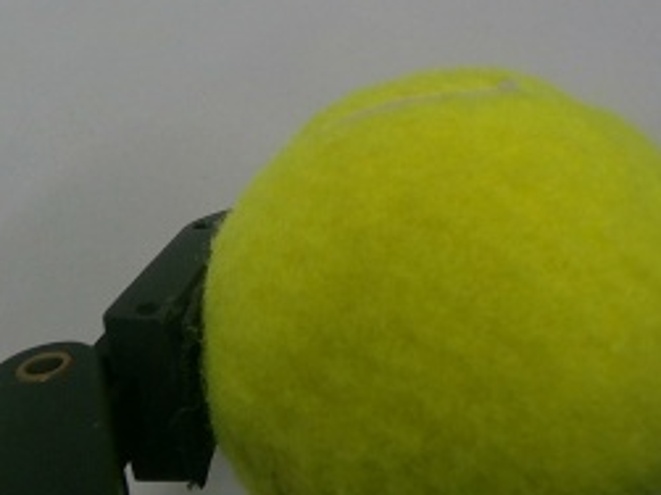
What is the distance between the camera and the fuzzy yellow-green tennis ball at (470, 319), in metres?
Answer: 0.056m
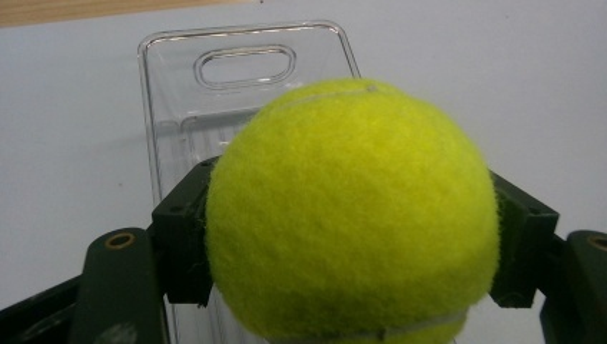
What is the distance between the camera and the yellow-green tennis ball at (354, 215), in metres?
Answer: 0.056m
